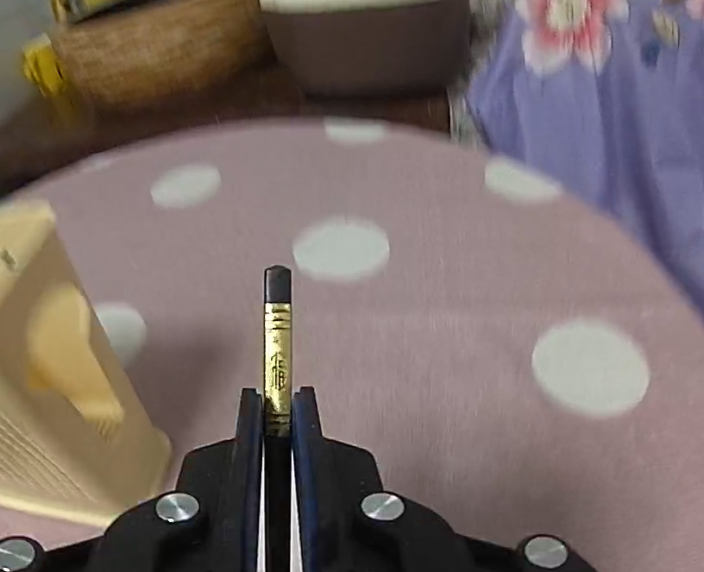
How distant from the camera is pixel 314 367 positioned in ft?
1.020

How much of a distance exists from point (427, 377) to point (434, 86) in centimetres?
38.9

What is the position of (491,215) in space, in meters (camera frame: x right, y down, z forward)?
(0.109, -0.054, 0.401)

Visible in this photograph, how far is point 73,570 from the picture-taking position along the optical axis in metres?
0.062

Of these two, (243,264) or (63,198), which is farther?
(63,198)

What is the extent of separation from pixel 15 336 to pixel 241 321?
19.8cm

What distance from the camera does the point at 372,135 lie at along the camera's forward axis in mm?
523

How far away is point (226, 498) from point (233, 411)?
0.223 m

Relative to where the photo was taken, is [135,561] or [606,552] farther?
[606,552]

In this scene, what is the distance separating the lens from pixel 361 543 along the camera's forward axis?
0.073 metres

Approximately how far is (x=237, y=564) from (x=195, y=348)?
28.1cm

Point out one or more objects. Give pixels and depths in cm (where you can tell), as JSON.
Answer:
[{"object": "brown pot", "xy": [367, 15], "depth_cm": 48.4}, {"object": "gold band", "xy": [277, 342]}]

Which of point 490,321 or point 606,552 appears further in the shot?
point 490,321

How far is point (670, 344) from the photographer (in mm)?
285

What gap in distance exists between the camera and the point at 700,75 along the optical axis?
1.629ft

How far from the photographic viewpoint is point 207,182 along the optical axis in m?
0.494

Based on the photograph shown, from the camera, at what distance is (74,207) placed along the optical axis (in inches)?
19.71

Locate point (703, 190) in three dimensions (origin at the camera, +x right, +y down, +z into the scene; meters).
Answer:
(0.411, -0.104, 0.508)
